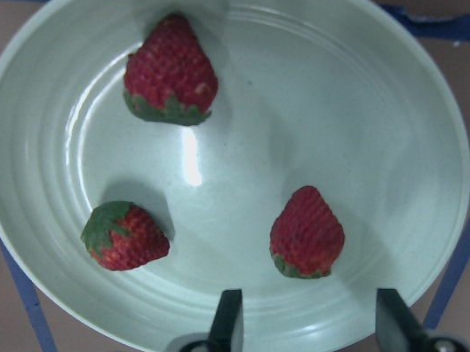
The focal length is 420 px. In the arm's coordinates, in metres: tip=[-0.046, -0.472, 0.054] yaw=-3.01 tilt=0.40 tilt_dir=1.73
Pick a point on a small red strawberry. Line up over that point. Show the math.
Small red strawberry: at (306, 235)
Where the gripper would land: (307, 262)
Gap right in the picture ≈ -0.001 m
Gap up in the picture ≈ 0.011 m
Picture right, in the arm's axes = (cos(yaw), sin(yaw)) = (cos(-3.01), sin(-3.01)) = (-0.991, -0.131)
Picture up, in the arm's axes = (-sin(yaw), cos(yaw)) = (0.131, -0.991)
Move = gap right * picture right + gap up * picture up = -0.001 * (-0.991, -0.131) + 0.011 * (0.131, -0.991) = (0.002, -0.011) m
New position = tip + move = (-0.046, -0.472) + (0.002, -0.011) = (-0.044, -0.483) m
Distance to move = sqrt(0.002^2 + (-0.011)^2) = 0.011 m
Lined up before moving (within 0.02 m)? 0.011 < 0.02, so yes
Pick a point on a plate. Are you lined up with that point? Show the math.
Plate: at (333, 103)
Where the gripper would land: (307, 262)
Gap right in the picture ≈ 0.010 m
Gap up in the picture ≈ 0.063 m
Picture right, in the arm's axes = (cos(yaw), sin(yaw)) = (cos(-3.01), sin(-3.01)) = (-0.991, -0.131)
Picture up, in the arm's axes = (-sin(yaw), cos(yaw)) = (0.131, -0.991)
Move = gap right * picture right + gap up * picture up = 0.010 * (-0.991, -0.131) + 0.063 * (0.131, -0.991) = (-0.002, -0.064) m
New position = tip + move = (-0.046, -0.472) + (-0.002, -0.064) = (-0.048, -0.536) m
Distance to move = sqrt((-0.002)^2 + (-0.064)^2) = 0.064 m
Lined up (within 0.02 m)? 0.064 >= 0.02, so no
